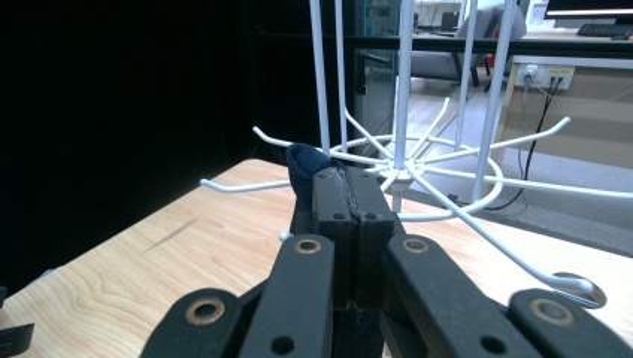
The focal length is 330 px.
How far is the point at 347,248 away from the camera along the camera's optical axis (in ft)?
0.265

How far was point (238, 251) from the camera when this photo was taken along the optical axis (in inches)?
16.70

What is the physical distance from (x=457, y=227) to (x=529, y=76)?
1044mm

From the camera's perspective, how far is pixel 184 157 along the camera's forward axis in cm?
126.4

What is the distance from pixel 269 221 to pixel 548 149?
1280 millimetres

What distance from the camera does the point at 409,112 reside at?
9.193 ft

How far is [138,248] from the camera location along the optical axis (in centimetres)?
44.2

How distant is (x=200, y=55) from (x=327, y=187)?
4.196 ft

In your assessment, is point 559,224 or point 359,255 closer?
point 359,255

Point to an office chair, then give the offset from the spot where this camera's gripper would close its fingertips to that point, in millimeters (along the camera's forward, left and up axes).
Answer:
[432, 66], offset (2772, -1029, 1009)

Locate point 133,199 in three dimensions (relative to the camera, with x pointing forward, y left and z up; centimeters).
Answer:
(112.9, 63.7, -7.2)

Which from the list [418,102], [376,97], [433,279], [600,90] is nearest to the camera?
[433,279]

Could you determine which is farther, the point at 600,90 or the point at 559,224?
the point at 559,224

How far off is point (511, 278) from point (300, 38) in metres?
1.094

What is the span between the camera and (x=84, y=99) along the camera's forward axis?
920 mm

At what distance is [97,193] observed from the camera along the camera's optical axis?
1.019m

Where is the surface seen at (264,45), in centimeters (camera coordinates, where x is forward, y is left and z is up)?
(130.7, 20.5, 53.8)

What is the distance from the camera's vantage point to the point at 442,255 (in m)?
0.067
